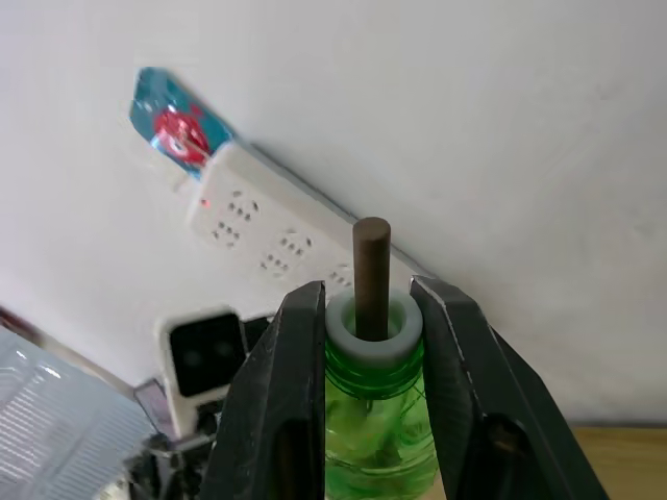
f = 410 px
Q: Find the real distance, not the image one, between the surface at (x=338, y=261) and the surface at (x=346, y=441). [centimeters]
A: Just about 21.9 cm.
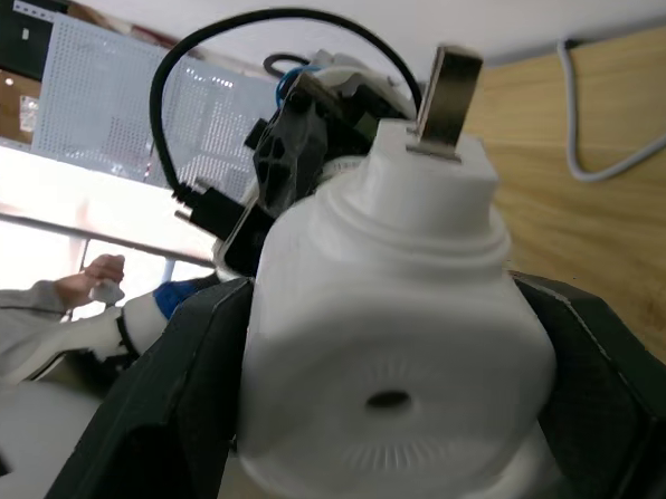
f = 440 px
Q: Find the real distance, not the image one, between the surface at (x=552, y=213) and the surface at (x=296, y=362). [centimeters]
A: Just about 43.3 cm.
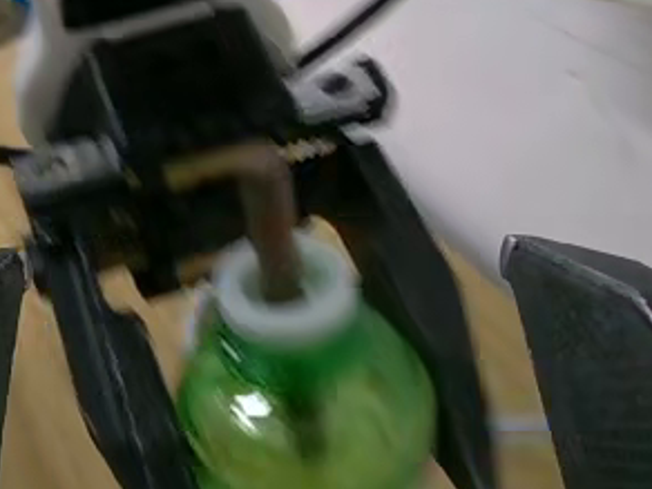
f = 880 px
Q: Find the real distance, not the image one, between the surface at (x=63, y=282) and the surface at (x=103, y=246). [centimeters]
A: Just about 1.1 cm.
